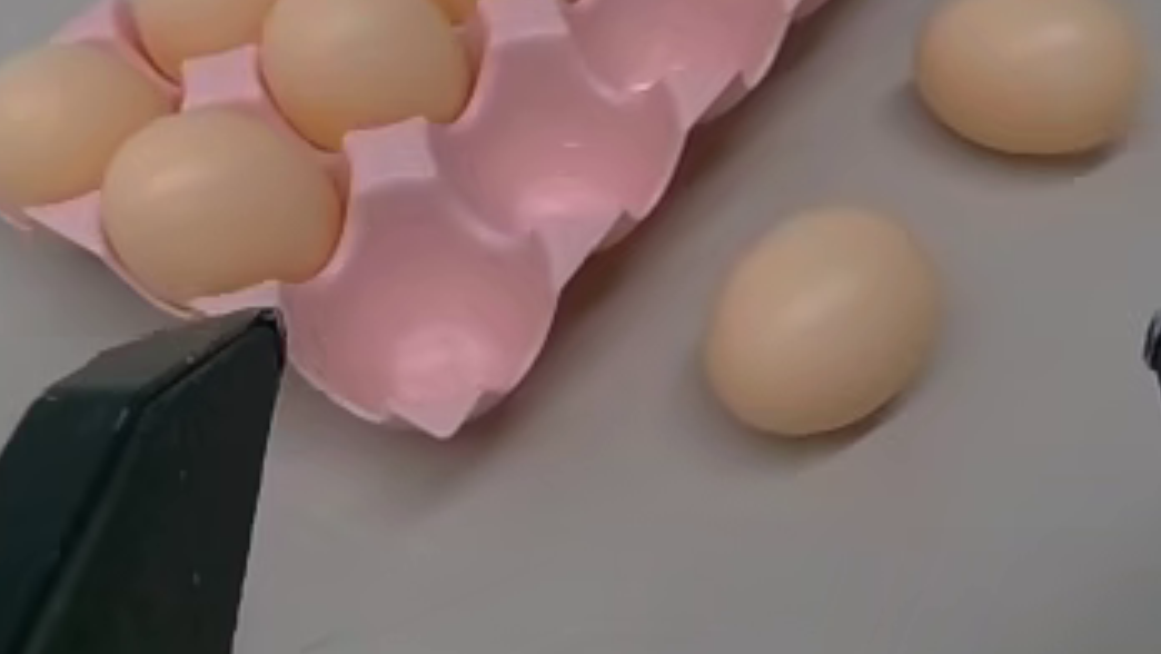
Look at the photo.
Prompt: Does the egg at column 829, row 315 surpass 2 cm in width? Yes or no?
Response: Yes

